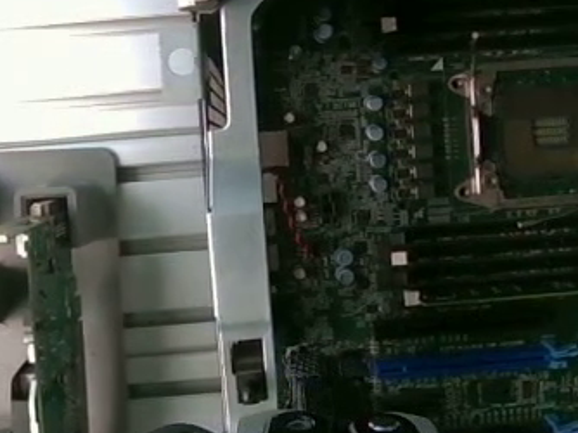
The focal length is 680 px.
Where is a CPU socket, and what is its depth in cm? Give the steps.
Position in the image: (551, 116)
Edge pixels: (540, 59), (547, 206)
Apparent size = √((547 - 540)² + (206 - 59)²) = 147 px
Actual size ≈ 7.6 cm
Depth = focal length × actual size / apparent size = 680 × 7.6 / 147 = 35.2 cm
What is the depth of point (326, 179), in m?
0.351
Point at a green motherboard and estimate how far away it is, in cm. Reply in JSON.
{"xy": [539, 167], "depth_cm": 35.2}
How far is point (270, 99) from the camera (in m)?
0.350
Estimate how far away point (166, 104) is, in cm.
37.0
